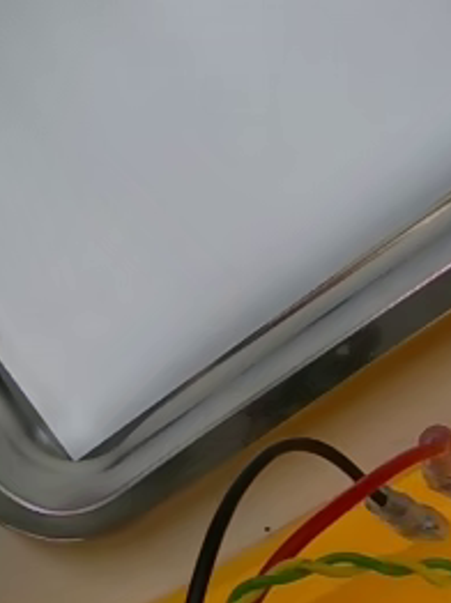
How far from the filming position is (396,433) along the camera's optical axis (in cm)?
28.7

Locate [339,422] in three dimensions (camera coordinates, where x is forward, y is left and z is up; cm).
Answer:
(28.7, -3.6, -3.9)

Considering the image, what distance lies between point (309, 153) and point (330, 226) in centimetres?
2.2

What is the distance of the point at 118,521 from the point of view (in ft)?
0.854

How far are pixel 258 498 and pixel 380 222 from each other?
0.095m

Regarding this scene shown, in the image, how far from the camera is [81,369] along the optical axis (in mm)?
284

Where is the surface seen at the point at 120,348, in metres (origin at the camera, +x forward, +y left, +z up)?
(0.283, 0.033, -0.015)

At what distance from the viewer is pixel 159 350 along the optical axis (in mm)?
282

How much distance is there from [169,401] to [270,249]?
0.055 meters

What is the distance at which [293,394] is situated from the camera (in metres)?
0.254

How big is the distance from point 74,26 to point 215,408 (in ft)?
0.384

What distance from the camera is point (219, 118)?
0.273 metres

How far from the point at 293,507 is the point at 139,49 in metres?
0.147

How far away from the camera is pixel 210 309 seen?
280mm

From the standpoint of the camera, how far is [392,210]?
274 mm

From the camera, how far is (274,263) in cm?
27.7

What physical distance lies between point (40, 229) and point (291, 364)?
0.288 feet

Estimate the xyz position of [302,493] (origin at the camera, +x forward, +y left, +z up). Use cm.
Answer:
(29.0, -2.5, -6.2)
